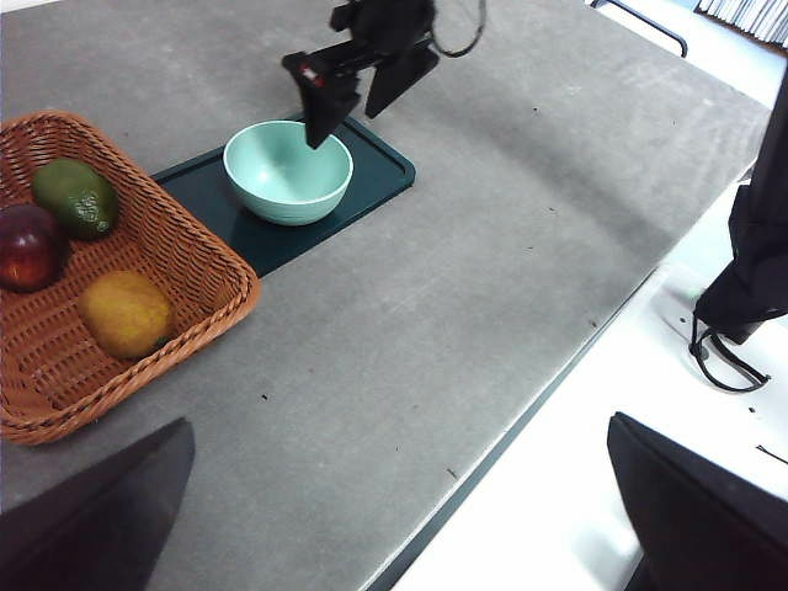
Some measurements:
What translation, in millimetres, carries the fingertip point onto the golden fruit? Express it along the camera axes: x right, y up, z backward.
(-200, 17, -282)
so where's the red apple relative to the camera? x, y, z please, in millimetres, axes x right, y up, z backward.
(-281, 37, -420)
